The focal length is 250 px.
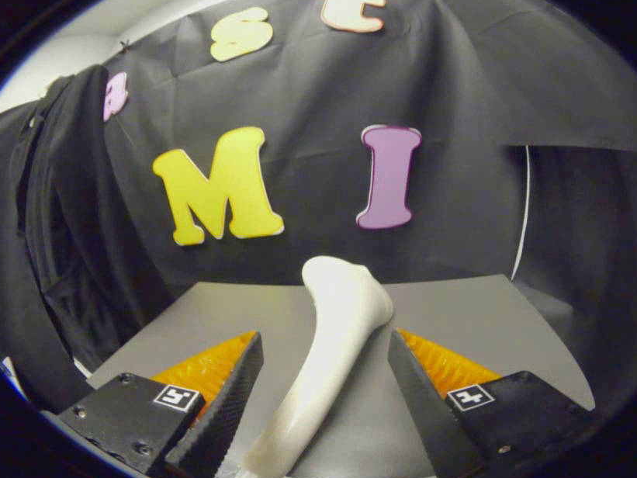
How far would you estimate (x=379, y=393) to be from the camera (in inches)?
6.84

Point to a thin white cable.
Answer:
(526, 209)

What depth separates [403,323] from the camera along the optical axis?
261 mm

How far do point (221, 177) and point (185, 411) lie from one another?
0.626 meters

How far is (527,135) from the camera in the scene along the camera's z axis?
0.355 metres

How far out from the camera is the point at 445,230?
621mm

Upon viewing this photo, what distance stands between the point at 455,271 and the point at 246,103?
77.0cm

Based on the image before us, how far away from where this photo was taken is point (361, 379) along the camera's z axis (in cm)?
19.4

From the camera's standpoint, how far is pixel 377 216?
64.2 centimetres

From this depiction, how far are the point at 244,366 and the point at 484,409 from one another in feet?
0.354

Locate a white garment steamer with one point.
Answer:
(344, 299)

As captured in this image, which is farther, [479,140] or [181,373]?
[479,140]

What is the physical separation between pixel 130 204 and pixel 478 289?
90.4 centimetres

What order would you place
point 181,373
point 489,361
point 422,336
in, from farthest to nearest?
point 422,336
point 489,361
point 181,373

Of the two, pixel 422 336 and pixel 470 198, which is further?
pixel 470 198

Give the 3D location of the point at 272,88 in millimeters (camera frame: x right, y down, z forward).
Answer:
(-118, -431, 522)

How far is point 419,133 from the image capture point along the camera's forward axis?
549mm

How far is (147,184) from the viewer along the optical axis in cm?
61.6

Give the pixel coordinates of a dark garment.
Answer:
(58, 209)

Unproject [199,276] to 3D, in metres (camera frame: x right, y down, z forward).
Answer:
(-0.363, 0.129, 0.710)

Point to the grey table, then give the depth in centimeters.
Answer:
[486,319], 23.5 centimeters
